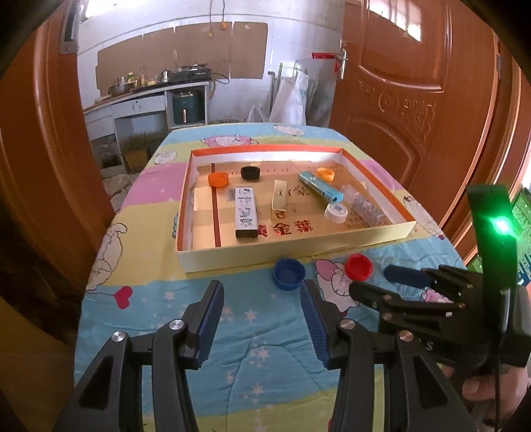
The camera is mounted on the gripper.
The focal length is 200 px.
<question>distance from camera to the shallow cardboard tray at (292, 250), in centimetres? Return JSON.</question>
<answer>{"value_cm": 19.7}</answer>
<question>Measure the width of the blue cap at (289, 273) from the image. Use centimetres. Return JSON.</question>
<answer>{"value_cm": 3.1}</answer>
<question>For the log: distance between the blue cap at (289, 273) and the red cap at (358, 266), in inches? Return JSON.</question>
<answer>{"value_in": 3.1}</answer>
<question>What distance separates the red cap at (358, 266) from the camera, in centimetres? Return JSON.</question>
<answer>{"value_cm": 20.0}</answer>
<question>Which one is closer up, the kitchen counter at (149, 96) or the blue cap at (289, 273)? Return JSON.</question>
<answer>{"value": "blue cap"}</answer>
